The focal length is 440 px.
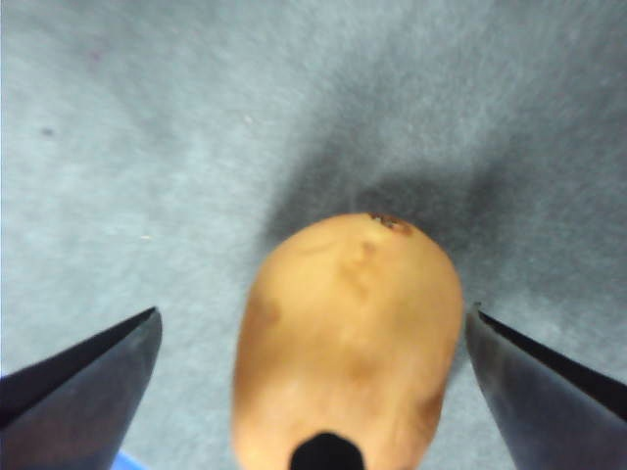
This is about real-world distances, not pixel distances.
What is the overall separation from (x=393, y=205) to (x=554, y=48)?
2.67 inches

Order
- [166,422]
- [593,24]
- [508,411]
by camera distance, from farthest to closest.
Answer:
[166,422] > [593,24] > [508,411]

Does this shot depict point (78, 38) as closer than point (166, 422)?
Yes

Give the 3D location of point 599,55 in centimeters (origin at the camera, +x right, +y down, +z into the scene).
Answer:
(8.3, -5.4, 13.3)

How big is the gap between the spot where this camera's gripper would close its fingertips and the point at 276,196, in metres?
0.05

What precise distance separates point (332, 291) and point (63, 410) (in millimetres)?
59

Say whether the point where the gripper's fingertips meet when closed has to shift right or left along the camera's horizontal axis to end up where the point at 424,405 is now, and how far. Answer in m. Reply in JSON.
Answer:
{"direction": "right", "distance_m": 0.025}

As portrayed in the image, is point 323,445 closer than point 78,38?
Yes

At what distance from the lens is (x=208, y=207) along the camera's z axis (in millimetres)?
168

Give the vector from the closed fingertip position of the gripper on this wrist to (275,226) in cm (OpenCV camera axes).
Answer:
(-1.7, -2.8, 2.9)

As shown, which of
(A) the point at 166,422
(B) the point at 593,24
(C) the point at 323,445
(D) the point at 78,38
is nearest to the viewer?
(C) the point at 323,445

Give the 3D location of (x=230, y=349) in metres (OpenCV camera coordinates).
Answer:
(-0.036, 0.046, 0.176)

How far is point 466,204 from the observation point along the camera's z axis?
14.8cm

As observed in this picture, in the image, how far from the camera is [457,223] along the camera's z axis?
0.15m

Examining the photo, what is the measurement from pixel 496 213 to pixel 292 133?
7.5cm

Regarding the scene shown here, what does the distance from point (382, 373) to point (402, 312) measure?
1.5 centimetres

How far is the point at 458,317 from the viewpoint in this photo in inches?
4.56

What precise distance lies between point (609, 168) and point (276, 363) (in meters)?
0.12

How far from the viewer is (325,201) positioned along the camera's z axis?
6.21 inches

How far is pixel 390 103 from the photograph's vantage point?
0.484 ft

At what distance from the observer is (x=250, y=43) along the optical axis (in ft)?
0.51

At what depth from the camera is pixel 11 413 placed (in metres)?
0.07

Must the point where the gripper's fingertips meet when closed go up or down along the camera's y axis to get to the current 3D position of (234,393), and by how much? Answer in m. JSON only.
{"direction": "down", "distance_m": 0.018}

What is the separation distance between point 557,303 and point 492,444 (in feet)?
0.19

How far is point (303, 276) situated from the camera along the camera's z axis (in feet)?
0.36

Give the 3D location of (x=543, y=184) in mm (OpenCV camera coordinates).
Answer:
(71, -16, 142)

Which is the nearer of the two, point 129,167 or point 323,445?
point 323,445
